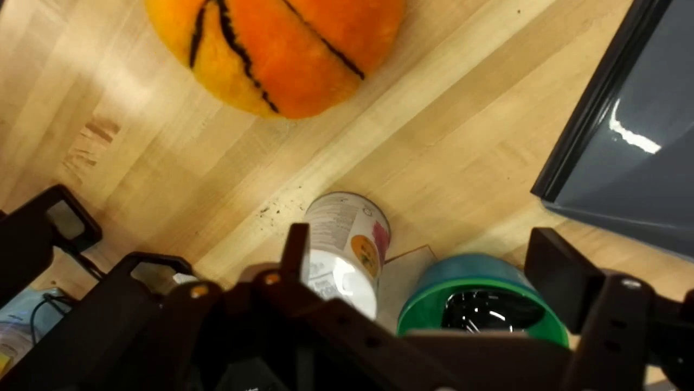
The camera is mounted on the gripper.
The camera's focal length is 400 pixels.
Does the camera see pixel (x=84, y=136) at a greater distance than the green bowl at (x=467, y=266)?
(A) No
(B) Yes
B
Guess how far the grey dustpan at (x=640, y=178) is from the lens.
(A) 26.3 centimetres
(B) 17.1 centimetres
A
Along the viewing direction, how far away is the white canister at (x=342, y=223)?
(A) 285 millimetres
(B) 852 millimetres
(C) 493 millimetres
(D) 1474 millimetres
A
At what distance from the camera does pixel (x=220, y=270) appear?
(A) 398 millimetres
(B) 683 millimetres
A
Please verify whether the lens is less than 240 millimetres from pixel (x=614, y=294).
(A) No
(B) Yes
B
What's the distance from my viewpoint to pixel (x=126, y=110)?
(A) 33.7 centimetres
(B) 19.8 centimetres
A
